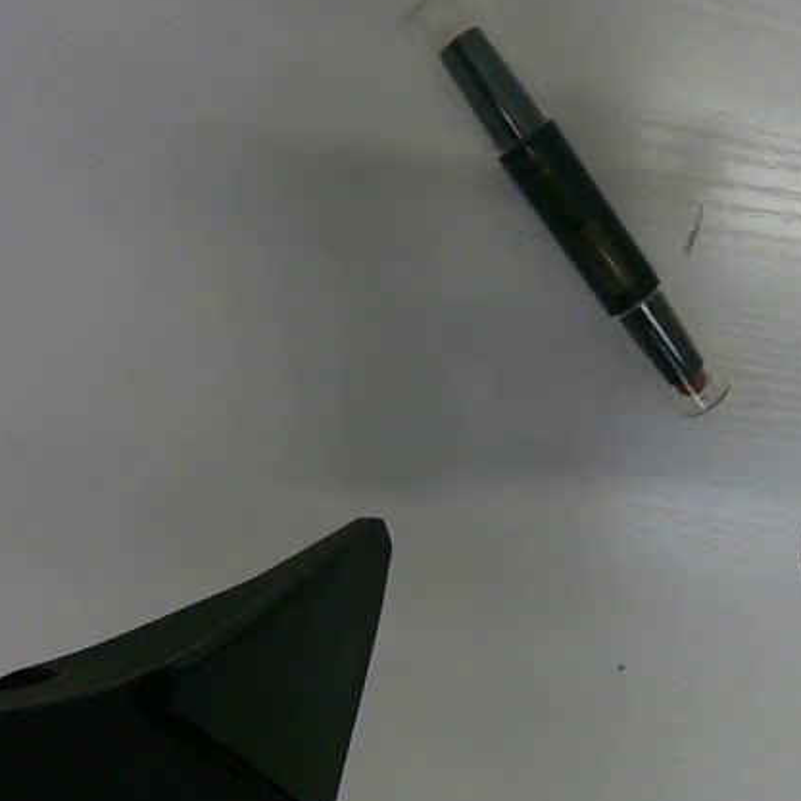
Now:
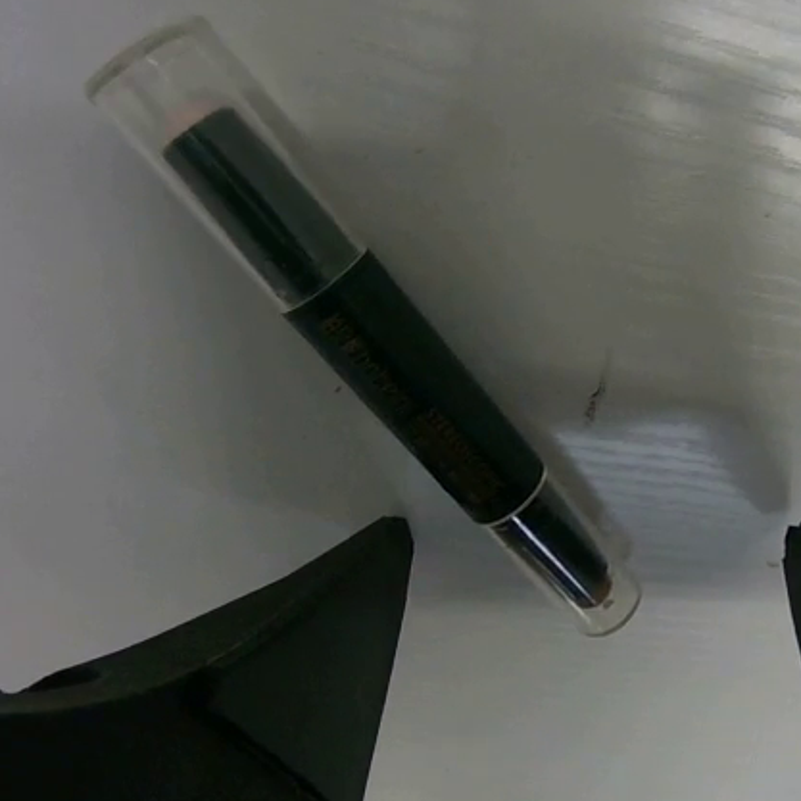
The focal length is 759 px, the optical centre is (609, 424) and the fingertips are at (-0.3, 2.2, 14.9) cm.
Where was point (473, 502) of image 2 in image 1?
[613, 294]
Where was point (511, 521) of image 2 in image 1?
[640, 309]
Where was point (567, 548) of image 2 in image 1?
[677, 339]
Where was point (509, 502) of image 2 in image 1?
[640, 290]
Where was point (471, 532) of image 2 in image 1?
[604, 340]
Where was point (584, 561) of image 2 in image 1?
[687, 351]
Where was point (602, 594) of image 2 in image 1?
[699, 385]
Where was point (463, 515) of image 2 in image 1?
[601, 313]
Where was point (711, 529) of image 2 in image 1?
[777, 346]
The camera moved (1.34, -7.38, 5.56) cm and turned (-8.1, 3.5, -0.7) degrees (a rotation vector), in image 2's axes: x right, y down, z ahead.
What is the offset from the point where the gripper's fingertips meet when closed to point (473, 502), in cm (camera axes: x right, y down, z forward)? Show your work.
Same point in image 1: (613, 294)
Lens distortion: small
Without the rotation = (613, 294) rotated by (8.1, -3.5, 0.7) degrees = (568, 179)
Shift in y = 179 − 502 = -323 px
Pixels from centre = 179 − 424 = -245 px
Depth = (focal length × move down − pixels from centre × move ahead) ÷ shift = (759 × (-7.38) − (-245) × 5.56) ÷ (-323) = (-5601.42 − (-1362.2)) ÷ (-323) = -4239.22 ÷ (-323) = 13.1 cm
Right of the camera = (x − centre x) × depth ÷ focal length = (473 − 609) × 13.1 ÷ 759 = -2.3 cm
Down from the camera = (y − centre y) × depth ÷ focal length = (502 − 424) × 13.1 ÷ 759 = 1.3 cm
Offset = (right, down, depth) − fingertips = (-2.3, 1.3, 13.1) − (-0.3, 2.2, 14.9) = (-2.0, -0.9, -1.8) cm
Between the fingers? no
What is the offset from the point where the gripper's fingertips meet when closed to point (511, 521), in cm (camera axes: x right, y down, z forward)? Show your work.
Same point in image 1: (640, 309)
Lens distortion: small
Without the rotation = (640, 309) rotated by (8.1, -3.5, 0.7) degrees = (596, 196)
Shift in y = 196 − 521 = -325 px
Pixels from centre = 196 − 424 = -228 px
Depth = (focal length × move down − pixels from centre × move ahead) ÷ shift = (759 × (-7.38) − (-228) × 5.56) ÷ (-325) = (-5601.42 − (-1267.68)) ÷ (-325) = -4333.74 ÷ (-325) = 13.3 cm
Right of the camera = (x − centre x) × depth ÷ focal length = (511 − 609) × 13.3 ÷ 759 = -1.7 cm
Down from the camera = (y − centre y) × depth ÷ focal length = (521 − 424) × 13.3 ÷ 759 = 1.7 cm
Offset = (right, down, depth) − fingertips = (-1.7, 1.7, 13.3) − (-0.3, 2.2, 14.9) = (-1.4, -0.5, -1.6) cm
Between the fingers? maybe
